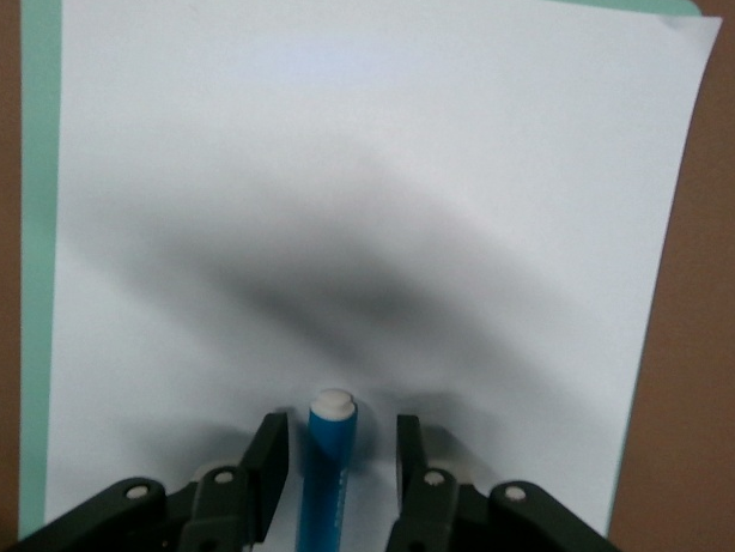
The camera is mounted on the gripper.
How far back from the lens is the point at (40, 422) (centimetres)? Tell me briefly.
Depth: 17 cm.

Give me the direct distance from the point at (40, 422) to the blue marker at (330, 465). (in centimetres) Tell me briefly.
~11 cm

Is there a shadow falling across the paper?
Yes, there is.

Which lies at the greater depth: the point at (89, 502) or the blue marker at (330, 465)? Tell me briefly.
The blue marker at (330, 465), I'd say.

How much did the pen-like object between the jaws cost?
The photo can't tell us that.

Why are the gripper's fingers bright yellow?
The gripper's fingers are actually black, not yellow.

